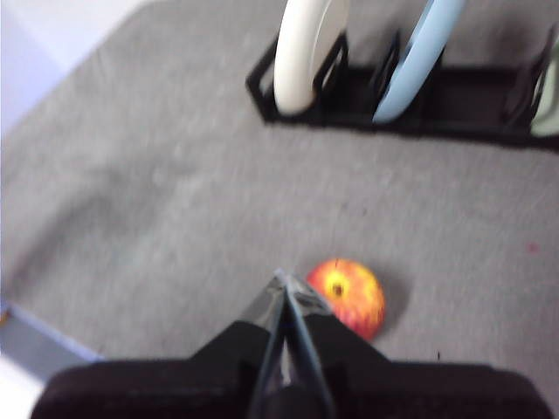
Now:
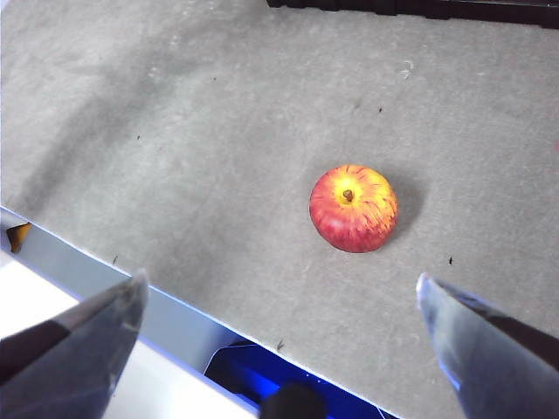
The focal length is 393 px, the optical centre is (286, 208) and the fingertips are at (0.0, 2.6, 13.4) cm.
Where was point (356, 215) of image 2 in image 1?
[345, 308]
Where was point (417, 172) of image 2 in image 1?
[401, 269]
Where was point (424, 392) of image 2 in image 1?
out of view
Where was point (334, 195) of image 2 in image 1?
[324, 288]
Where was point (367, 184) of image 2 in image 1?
[355, 279]
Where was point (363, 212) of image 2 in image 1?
[352, 305]
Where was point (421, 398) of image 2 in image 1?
out of view
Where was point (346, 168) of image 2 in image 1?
[335, 264]
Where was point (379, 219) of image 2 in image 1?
[368, 313]
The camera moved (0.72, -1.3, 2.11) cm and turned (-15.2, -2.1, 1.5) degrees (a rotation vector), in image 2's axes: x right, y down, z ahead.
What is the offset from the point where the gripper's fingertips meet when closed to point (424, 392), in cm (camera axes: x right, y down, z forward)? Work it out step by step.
In image 1: out of view, so can't triangulate
Depth by eye ≈ 30.0 cm
Right of the camera = (x - centre x) × depth / focal length = (424 - 286) × 30.0 / 393 = 10.5 cm
Down from the camera = (y - centre y) × depth / focal length = (392 - 208) × 30.0 / 393 = 14.0 cm
Offset = (right, down, depth) - fingertips = (10.5, 14.0, 30.0) - (0.0, 2.6, 13.4) = (10.5, 11.4, 16.6) cm
Would closing now pinch that exact spot? no
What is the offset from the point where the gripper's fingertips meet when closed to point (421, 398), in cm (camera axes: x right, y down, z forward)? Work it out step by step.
In image 1: out of view, so can't triangulate
Depth by eye ≈ 30.0 cm
Right of the camera = (x - centre x) × depth / focal length = (421 - 286) × 30.0 / 393 = 10.3 cm
Down from the camera = (y - centre y) × depth / focal length = (398 - 208) × 30.0 / 393 = 14.5 cm
Offset = (right, down, depth) - fingertips = (10.3, 14.5, 30.0) - (0.0, 2.6, 13.4) = (10.3, 11.9, 16.6) cm
Would closing now pinch that exact spot? no
